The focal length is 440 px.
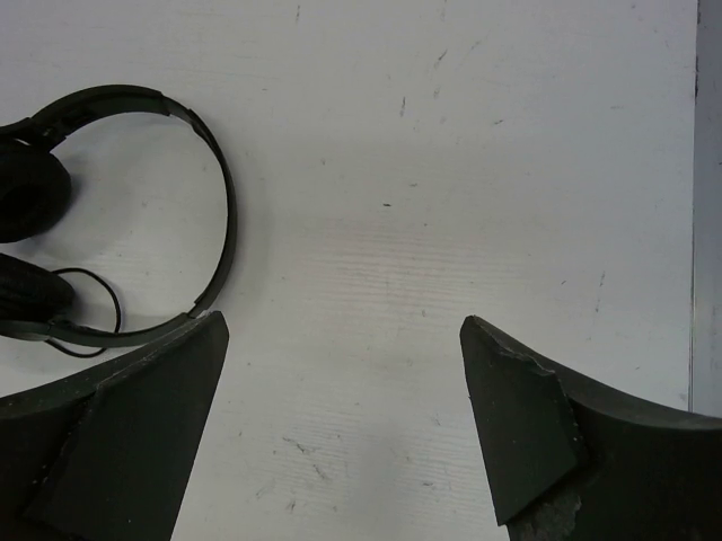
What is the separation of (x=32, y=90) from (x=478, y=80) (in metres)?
0.320

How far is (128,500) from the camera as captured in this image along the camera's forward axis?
0.089 meters

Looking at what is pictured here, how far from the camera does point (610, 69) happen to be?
0.952 ft

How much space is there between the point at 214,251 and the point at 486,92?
0.210 m

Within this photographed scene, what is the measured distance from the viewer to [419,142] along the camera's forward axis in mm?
293

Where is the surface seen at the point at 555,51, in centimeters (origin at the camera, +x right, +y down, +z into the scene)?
(13.1, -15.2, 29.5)

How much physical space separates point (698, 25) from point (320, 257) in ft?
0.965

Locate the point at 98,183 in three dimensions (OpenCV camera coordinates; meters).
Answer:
(-0.183, -0.066, 0.306)

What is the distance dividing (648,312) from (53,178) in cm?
38.4

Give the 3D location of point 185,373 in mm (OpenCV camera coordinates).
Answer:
(-47, 26, 117)

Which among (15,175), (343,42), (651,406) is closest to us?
(651,406)

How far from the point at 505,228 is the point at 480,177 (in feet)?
0.122

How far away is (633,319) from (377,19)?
0.261 meters

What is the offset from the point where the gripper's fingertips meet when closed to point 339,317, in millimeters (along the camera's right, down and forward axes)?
(-8, 9, 132)

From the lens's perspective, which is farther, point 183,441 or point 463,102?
point 463,102

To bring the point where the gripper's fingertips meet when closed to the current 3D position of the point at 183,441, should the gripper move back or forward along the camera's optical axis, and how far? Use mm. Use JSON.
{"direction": "back", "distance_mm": 33}

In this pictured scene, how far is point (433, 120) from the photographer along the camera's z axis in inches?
11.58

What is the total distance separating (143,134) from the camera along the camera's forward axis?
1.011ft

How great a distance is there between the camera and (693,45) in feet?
0.948

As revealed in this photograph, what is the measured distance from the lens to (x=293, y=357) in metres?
0.280

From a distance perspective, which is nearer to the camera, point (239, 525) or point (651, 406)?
point (651, 406)

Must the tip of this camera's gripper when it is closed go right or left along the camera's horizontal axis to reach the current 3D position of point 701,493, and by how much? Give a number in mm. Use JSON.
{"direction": "right", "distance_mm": 47}

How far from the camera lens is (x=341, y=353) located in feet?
0.913

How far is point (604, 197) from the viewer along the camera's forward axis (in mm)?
279

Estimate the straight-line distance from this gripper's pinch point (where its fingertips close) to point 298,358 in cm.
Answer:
13.9

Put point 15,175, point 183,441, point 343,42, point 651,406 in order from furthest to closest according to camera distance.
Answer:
point 343,42 → point 15,175 → point 183,441 → point 651,406

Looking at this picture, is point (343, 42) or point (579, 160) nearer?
point (579, 160)
